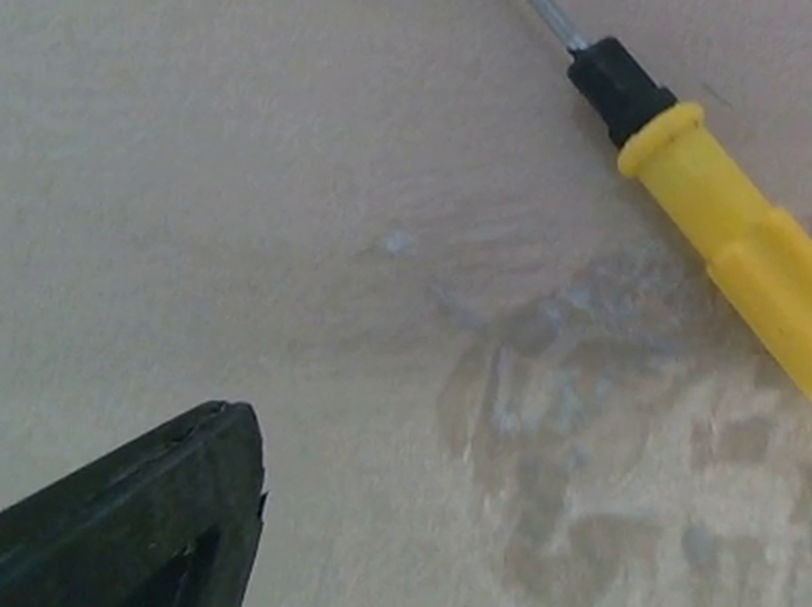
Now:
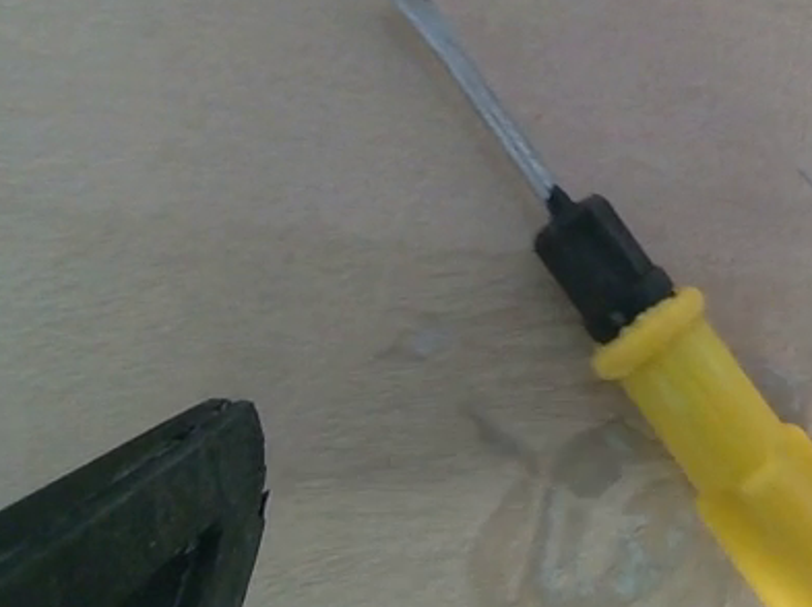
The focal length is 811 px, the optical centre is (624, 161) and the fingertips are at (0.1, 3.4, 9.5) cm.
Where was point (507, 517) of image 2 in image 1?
[464, 373]
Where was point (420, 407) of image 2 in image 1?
[393, 292]
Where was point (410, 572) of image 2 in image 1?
[390, 415]
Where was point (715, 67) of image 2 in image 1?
[627, 5]
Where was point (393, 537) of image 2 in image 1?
[376, 390]
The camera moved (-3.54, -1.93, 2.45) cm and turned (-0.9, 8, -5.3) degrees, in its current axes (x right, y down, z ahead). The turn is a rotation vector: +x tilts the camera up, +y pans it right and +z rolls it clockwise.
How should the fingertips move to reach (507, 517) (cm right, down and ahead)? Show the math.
Same point in image 1: (464, 373)
Lens distortion: small
With the camera's turn undone = (464, 373) rotated by (0.9, -8, 5.3) degrees = (324, 346)
Shift in x = 324 - 507 = -183 px
Pixels from centre = 324 - 624 = -300 px
Depth = (focal length × move right - pixels from centre × move ahead) / shift = (811 × (-3.54) - (-300) × 2.45) / (-183) = (-2870.94 - (-735)) / (-183) = -2135.94 / (-183) = 11.7 cm
Right of the camera = (x - centre x) × depth / focal length = (507 - 624) × 11.7 / 811 = -1.7 cm
Down from the camera = (y - centre y) × depth / focal length = (517 - 161) × 11.7 / 811 = 5.1 cm
Offset = (right, down, depth) - fingertips = (-1.7, 5.1, 11.7) - (0.1, 3.4, 9.5) = (-1.8, 1.7, 2.2) cm
Would the fingertips close on that exact spot? no
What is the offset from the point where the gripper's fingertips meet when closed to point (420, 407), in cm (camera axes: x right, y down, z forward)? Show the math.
Same point in image 1: (393, 292)
Lens distortion: small
With the camera's turn undone = (393, 292) rotated by (0.9, -8, 5.3) degrees = (254, 257)
Shift in x = 254 - 420 = -166 px
Pixels from centre = 254 - 624 = -370 px
Depth = (focal length × move right - pixels from centre × move ahead) / shift = (811 × (-3.54) - (-370) × 2.45) / (-166) = (-2870.94 - (-906.5)) / (-166) = -1964.44 / (-166) = 11.8 cm
Right of the camera = (x - centre x) × depth / focal length = (420 - 624) × 11.8 / 811 = -3.0 cm
Down from the camera = (y - centre y) × depth / focal length = (407 - 161) × 11.8 / 811 = 3.6 cm
Offset = (right, down, depth) - fingertips = (-3.0, 3.6, 11.8) - (0.1, 3.4, 9.5) = (-3.1, 0.2, 2.3) cm
Would the fingertips close on that exact spot? no
